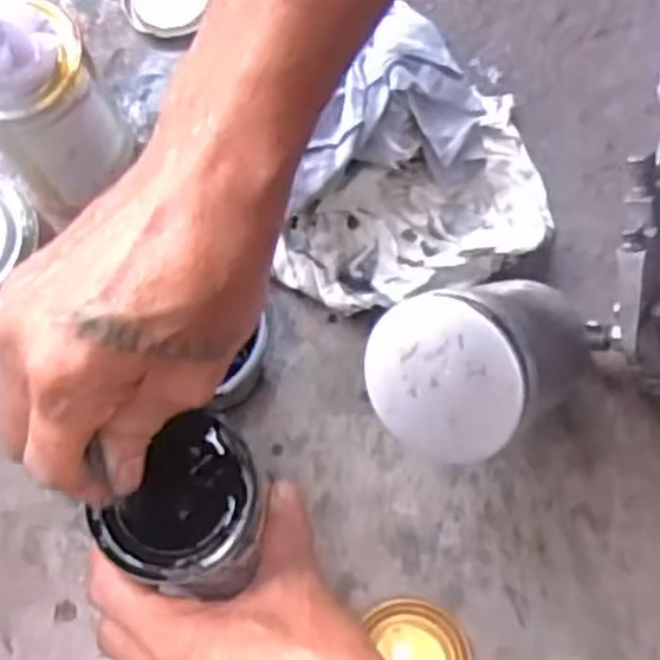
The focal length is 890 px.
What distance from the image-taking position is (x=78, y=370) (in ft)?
0.910

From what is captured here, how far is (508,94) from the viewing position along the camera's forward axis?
57.2 cm

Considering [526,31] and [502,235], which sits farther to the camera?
[526,31]

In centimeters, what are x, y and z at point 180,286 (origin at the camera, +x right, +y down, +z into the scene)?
(-4.8, -1.4, 28.6)

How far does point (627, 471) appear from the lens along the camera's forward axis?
503mm

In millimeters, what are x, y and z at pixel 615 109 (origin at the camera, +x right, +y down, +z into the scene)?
(182, -141, 573)

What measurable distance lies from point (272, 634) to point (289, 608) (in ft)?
0.055

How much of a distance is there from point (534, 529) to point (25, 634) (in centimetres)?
28.7

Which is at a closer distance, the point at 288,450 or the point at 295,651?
the point at 295,651

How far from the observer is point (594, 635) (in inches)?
18.49

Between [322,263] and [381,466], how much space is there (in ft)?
0.406

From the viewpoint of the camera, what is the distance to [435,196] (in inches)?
21.00

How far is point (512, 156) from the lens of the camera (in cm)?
54.2

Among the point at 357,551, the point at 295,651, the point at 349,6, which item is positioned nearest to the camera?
the point at 349,6

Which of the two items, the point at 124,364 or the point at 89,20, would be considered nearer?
the point at 124,364

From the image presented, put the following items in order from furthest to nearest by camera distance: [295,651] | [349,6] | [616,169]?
1. [616,169]
2. [295,651]
3. [349,6]

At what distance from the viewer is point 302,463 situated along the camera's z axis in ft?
1.710

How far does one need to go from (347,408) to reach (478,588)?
0.413 ft

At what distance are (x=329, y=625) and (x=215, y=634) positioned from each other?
47mm

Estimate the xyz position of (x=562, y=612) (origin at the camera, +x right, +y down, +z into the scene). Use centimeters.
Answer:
(12.2, 14.9, 47.2)

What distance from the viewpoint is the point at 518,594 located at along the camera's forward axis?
0.476 metres

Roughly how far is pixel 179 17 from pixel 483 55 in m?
0.201

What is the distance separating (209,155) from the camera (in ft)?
0.952
